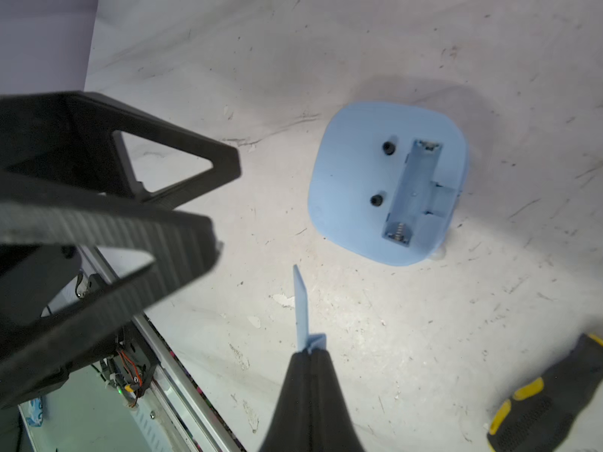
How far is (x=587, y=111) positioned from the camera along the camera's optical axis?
13.2 cm

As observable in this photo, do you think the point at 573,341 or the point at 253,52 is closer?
the point at 573,341

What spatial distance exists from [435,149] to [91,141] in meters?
0.177

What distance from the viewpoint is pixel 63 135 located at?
11.5 centimetres

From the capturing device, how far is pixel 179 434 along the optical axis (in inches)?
13.55

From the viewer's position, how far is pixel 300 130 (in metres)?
0.224

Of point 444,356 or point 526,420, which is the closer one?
point 526,420

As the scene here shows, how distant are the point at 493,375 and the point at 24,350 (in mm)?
223

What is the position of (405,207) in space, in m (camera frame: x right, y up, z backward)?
(0.064, 0.011, -0.153)

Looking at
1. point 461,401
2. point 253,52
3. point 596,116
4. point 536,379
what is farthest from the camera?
point 253,52

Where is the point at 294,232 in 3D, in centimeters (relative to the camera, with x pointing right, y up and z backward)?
(-0.6, -0.5, -23.4)

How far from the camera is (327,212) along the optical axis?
0.173m

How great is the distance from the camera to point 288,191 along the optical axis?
0.234 m

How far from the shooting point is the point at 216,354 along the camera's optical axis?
29.7 centimetres

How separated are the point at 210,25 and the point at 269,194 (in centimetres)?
19.0

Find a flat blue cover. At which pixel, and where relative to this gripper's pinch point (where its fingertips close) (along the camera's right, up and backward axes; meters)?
(301, 309), offset (-0.003, 0.018, -0.005)

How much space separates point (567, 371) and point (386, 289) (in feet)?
0.334

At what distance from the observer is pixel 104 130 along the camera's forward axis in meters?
0.123

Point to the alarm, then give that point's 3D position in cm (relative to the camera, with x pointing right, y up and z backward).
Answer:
(358, 187), at (3.6, 2.3, -16.1)
